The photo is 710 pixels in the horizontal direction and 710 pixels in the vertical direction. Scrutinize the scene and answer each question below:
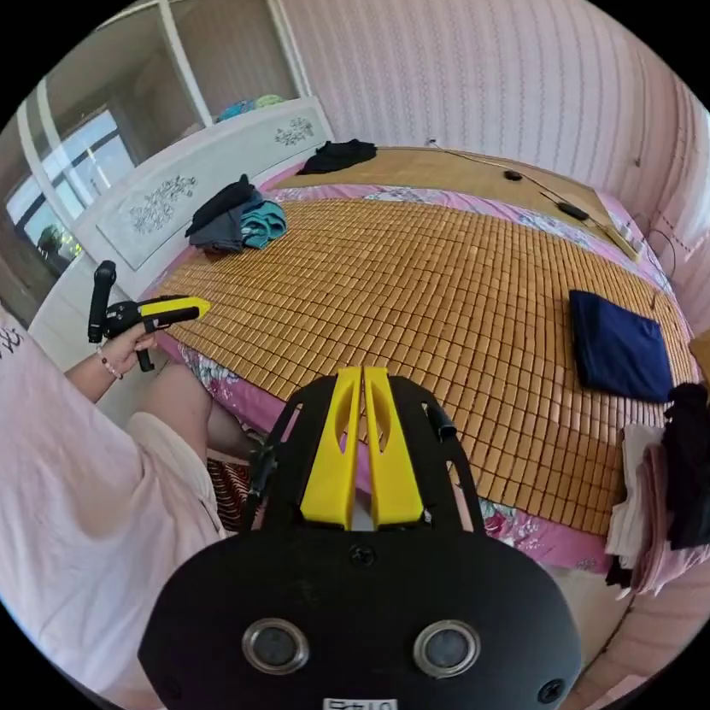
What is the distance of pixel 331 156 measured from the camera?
1.27m

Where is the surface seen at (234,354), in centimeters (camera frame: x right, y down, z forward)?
(-29.1, -0.5, 54.0)

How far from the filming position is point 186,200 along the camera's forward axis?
0.95m

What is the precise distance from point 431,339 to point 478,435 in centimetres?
20.1

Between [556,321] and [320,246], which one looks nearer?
[556,321]

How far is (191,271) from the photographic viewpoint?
0.86 metres

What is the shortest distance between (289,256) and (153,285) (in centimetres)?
81.7

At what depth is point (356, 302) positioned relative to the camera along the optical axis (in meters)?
0.56

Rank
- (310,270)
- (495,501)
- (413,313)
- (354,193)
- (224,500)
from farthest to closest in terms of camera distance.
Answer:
(354,193) → (310,270) → (413,313) → (224,500) → (495,501)

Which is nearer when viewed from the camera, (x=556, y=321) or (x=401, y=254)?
(x=556, y=321)

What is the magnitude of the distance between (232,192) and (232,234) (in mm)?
182

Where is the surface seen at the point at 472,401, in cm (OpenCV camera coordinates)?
(20.2, 7.9, 37.6)

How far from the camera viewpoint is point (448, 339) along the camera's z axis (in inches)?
17.61

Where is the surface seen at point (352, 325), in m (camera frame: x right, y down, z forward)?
(-0.006, -0.063, 0.517)

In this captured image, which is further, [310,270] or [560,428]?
[310,270]

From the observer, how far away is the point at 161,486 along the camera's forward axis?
0.814 feet

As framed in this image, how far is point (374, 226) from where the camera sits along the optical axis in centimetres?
73.4

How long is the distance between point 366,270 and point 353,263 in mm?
51

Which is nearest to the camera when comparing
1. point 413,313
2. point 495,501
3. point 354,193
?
point 495,501

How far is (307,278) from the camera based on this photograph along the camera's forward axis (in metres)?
0.64

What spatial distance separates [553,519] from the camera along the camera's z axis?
239 mm

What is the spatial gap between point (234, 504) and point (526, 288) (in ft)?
2.63

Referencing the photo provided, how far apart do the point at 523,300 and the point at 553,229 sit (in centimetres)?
46.8
